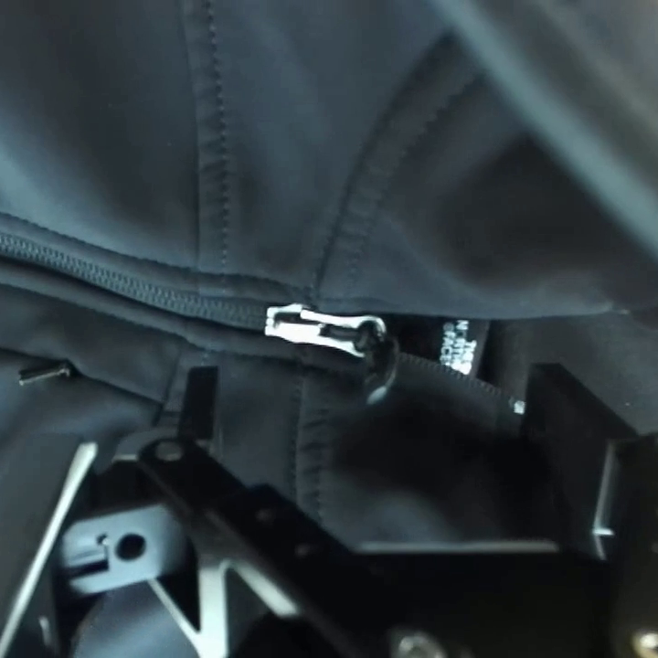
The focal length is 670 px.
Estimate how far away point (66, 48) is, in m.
0.156
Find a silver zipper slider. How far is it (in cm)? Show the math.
Position in the image: (351, 334)
Opposite edges: (267, 320), (383, 339)
Apparent size = √((383 − 267)² + (339 − 320)²) = 118 px
Physical size ≈ 3.1 cm
Distance from the camera = focal length × physical size / apparent size = 670 × 3.1 / 118 = 17.6 cm
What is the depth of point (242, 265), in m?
0.168
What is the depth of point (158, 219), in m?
0.167
